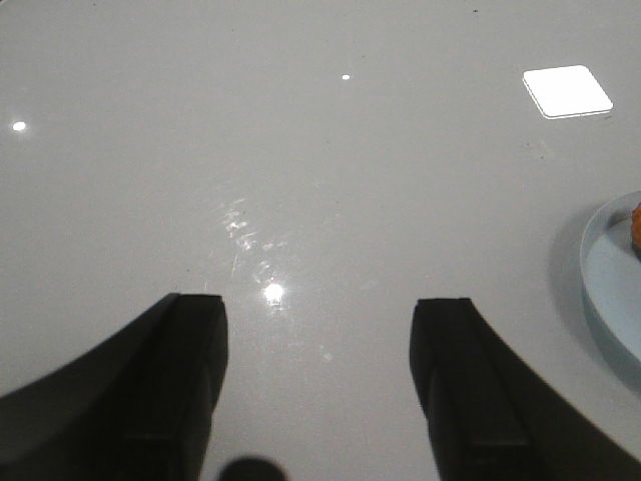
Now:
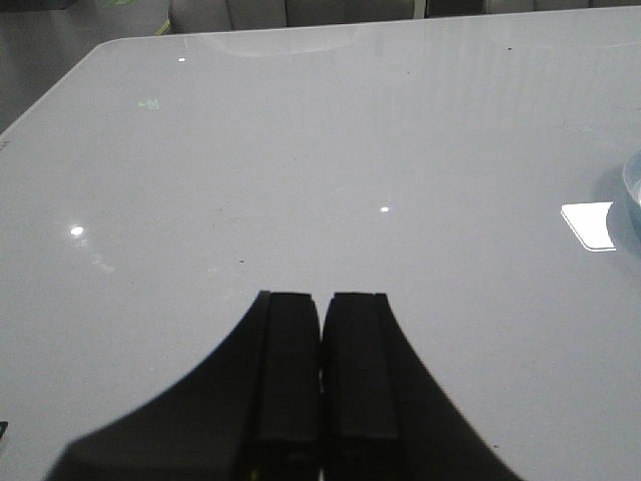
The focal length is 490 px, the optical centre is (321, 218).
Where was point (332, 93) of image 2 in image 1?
[280, 96]
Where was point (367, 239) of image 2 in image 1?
[326, 340]
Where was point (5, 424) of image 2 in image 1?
out of view
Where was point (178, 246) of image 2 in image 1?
hidden
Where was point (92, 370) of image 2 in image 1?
out of view
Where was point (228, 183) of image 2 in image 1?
[176, 256]
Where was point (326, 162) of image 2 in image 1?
[279, 218]
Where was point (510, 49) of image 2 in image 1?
[476, 12]
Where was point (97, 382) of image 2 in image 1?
out of view
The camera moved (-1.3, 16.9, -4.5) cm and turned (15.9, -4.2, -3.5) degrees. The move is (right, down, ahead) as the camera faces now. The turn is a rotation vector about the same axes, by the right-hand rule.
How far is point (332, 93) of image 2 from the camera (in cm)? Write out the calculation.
Same point in image 1: (280, 96)
Lens distortion: small
With the camera's turn undone = (280, 96) rotated by (-15.9, 4.2, 3.5) degrees = (320, 233)
Shift in y = 233 - 93 = 140 px
Pixels from centre = 233 - 218 = 15 px
Depth = (focal length * move down - pixels from centre * move ahead) / shift = (490 * 16.9 - 15 * (-4.5)) / 140 = (8281 - (-67.5)) / 140 = 8348.5 / 140 = 59.6 cm
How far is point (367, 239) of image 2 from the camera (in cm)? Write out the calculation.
Same point in image 1: (326, 340)
Lens distortion: small
With the camera's turn undone = (326, 340) rotated by (-15.9, 4.2, 3.5) degrees = (352, 501)
Shift in y = 501 - 239 = 262 px
Pixels from centre = 501 - 218 = 283 px
Depth = (focal length * move down - pixels from centre * move ahead) / shift = (490 * 16.9 - 283 * (-4.5)) / 262 = (8281 - (-1273.5)) / 262 = 9554.5 / 262 = 36.5 cm
